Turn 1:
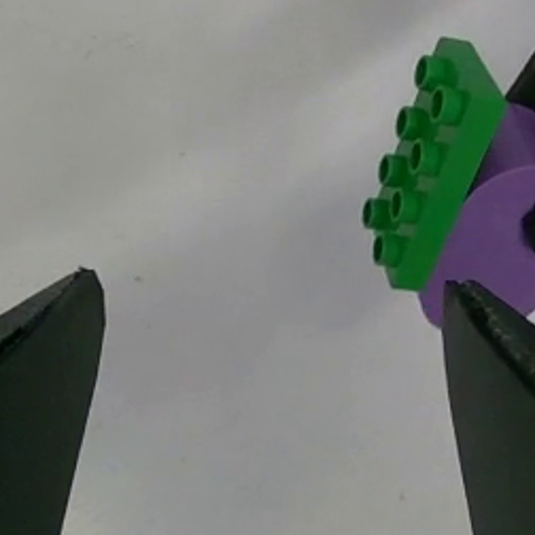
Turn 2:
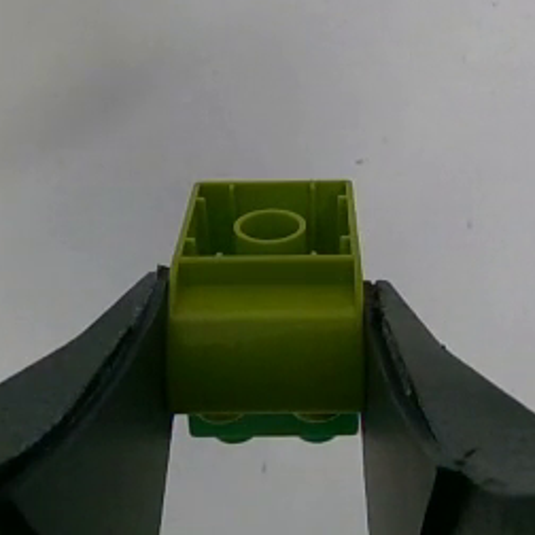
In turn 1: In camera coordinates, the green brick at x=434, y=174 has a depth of 20.9 centimetres.
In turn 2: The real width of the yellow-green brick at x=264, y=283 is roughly 3.0 centimetres.
